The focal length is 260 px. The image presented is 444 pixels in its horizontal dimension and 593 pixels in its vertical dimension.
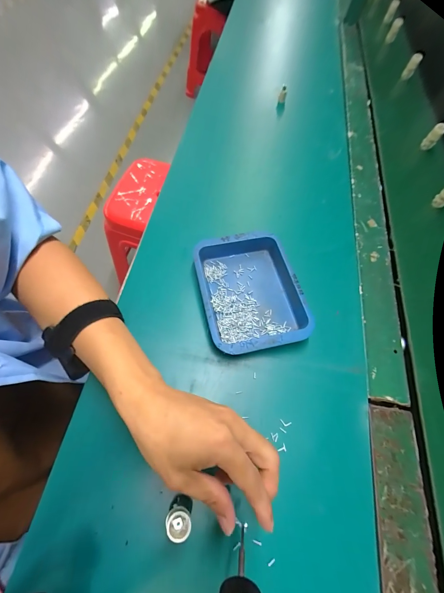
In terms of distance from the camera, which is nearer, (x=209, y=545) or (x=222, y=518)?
(x=222, y=518)

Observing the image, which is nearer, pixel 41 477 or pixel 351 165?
pixel 41 477

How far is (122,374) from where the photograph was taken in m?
0.213

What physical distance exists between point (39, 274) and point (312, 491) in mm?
335

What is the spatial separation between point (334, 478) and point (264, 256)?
26.1 centimetres

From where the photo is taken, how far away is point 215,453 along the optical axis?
0.595 feet

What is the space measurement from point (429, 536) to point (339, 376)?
6.06 inches

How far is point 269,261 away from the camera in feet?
1.166

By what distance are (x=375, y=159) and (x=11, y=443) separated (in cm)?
66.2

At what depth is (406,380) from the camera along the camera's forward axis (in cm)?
30.6

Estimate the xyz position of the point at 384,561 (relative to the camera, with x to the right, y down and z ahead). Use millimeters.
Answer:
(143, 234, 225)

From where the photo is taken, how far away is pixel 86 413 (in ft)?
0.871

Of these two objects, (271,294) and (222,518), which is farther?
(271,294)

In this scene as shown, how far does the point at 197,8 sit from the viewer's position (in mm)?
1180

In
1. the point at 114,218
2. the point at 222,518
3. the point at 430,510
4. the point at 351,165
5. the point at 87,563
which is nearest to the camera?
the point at 222,518

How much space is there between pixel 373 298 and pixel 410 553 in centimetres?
26.0

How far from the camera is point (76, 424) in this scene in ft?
0.854

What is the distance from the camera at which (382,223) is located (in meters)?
0.413

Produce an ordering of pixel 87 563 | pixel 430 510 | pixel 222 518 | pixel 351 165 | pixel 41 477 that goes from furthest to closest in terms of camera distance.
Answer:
pixel 351 165 > pixel 41 477 > pixel 430 510 > pixel 87 563 > pixel 222 518

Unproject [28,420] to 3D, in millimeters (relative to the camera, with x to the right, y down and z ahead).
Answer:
(-211, 135, 275)

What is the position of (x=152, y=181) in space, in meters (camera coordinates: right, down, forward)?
(-0.211, -0.348, 0.801)

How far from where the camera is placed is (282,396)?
28.6cm
